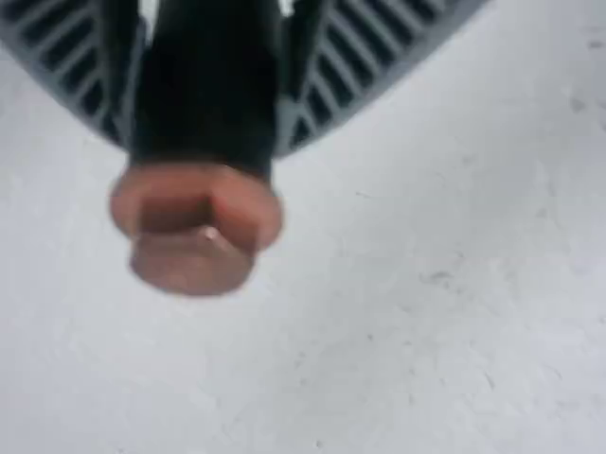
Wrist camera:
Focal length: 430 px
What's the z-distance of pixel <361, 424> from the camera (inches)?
8.6
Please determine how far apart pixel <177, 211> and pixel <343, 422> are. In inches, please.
6.6
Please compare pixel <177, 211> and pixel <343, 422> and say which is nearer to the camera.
pixel <177, 211>
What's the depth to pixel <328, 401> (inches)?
8.9
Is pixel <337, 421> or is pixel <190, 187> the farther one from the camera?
pixel <337, 421>
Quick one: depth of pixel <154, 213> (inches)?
4.0
